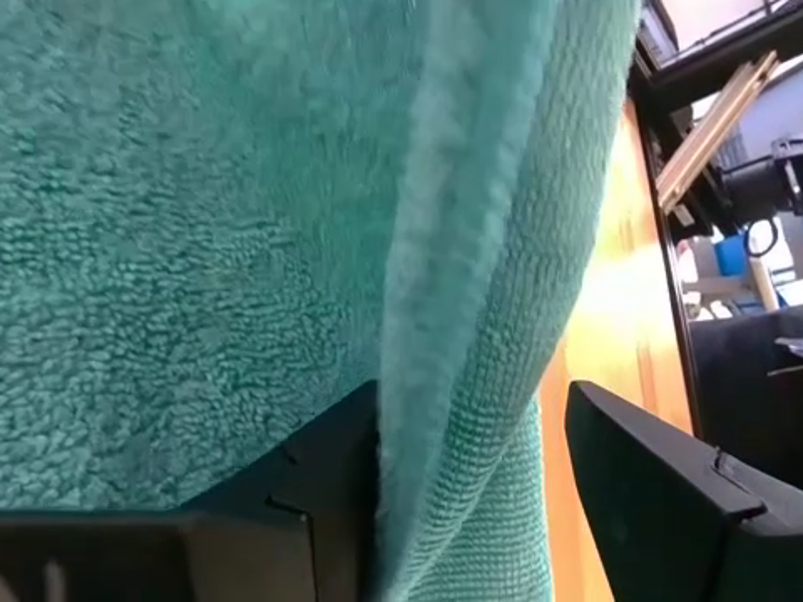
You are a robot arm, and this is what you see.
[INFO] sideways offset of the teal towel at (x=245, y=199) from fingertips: left by 2 inches
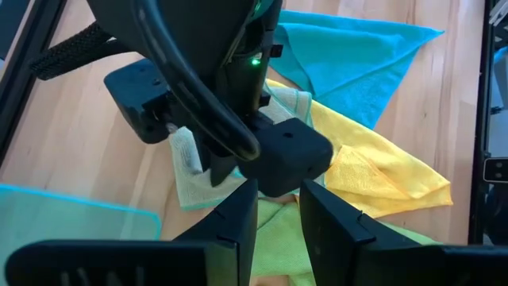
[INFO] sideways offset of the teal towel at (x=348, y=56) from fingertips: right by 6 inches
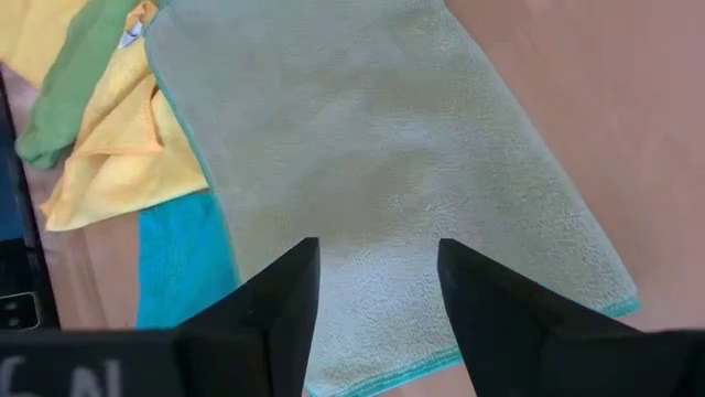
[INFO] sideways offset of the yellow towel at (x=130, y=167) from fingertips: left by 8 inches
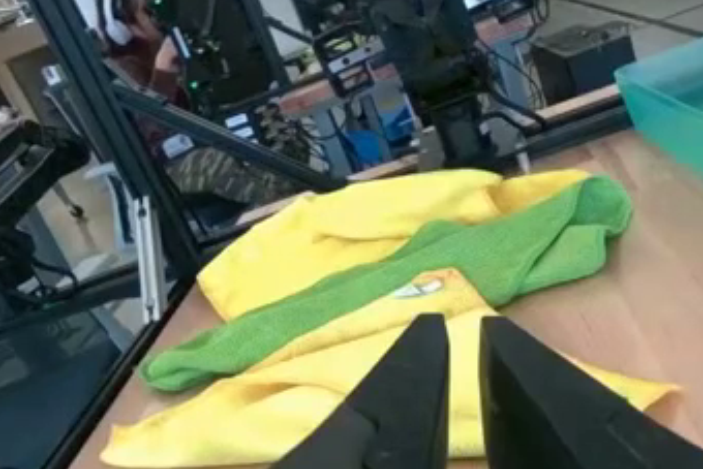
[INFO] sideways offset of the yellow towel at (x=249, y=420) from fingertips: left by 5 inches
